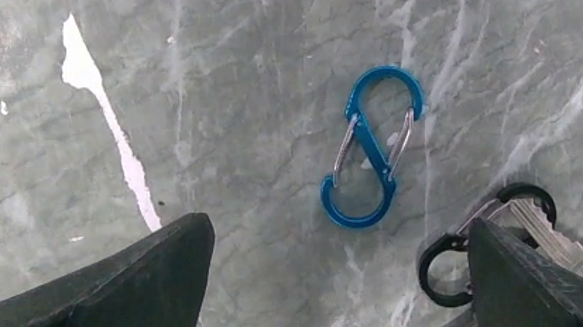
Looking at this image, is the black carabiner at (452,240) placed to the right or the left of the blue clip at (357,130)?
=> right
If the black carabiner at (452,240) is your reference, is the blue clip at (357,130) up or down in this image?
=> up
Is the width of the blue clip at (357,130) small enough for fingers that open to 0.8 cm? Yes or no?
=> no
